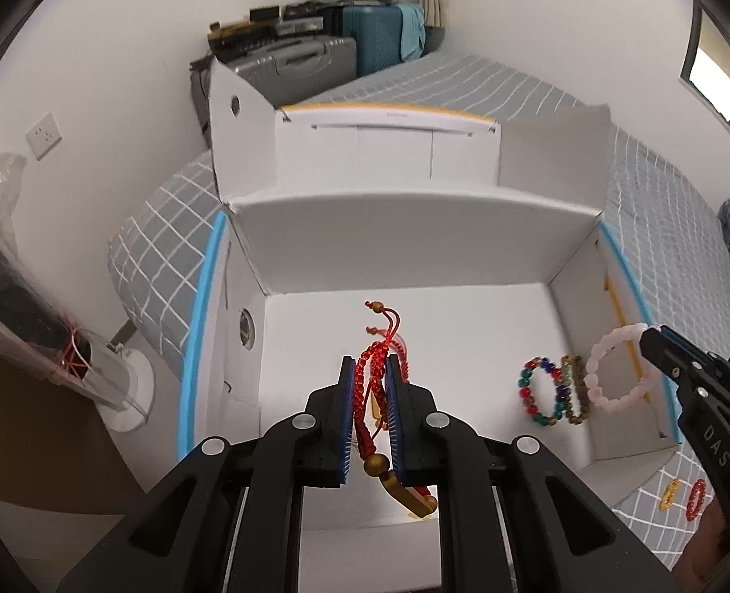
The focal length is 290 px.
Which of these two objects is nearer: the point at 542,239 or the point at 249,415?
the point at 249,415

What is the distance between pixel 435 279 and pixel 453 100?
62.9 cm

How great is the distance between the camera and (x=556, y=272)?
288 mm

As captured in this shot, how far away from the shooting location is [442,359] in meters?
0.26

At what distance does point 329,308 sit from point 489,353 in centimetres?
16.1

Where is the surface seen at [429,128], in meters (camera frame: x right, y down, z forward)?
(0.094, -0.247, 0.372)

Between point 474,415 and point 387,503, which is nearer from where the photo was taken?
point 387,503

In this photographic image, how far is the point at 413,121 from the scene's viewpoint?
36.6 centimetres

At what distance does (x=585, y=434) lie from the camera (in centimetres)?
21.4

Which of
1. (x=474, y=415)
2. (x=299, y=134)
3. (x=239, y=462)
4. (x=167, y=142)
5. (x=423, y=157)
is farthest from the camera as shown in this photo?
(x=167, y=142)

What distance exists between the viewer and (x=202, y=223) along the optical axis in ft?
1.09

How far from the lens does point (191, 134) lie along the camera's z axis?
26.16 inches

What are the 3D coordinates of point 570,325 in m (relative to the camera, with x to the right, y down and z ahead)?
(0.229, 0.032, 0.268)

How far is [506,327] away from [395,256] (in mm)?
139

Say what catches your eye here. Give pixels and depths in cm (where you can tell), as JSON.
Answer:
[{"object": "brown bead bracelet", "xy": [580, 389]}, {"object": "red bead ring", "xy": [696, 497]}, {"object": "multicoloured bead bracelet", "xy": [542, 389]}, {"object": "red braided bracelet", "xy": [369, 394]}, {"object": "open white box", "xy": [419, 232], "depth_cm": 22.8}]

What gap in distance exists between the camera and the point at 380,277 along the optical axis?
277mm

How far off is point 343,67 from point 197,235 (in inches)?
27.73

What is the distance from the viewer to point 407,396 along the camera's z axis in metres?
0.09
